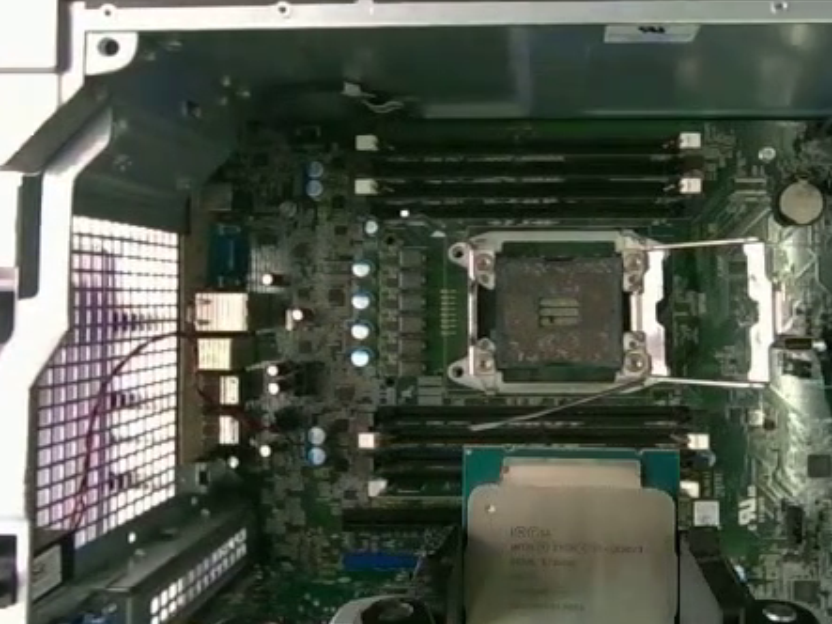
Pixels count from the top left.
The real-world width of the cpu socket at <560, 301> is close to 0.09 meters.
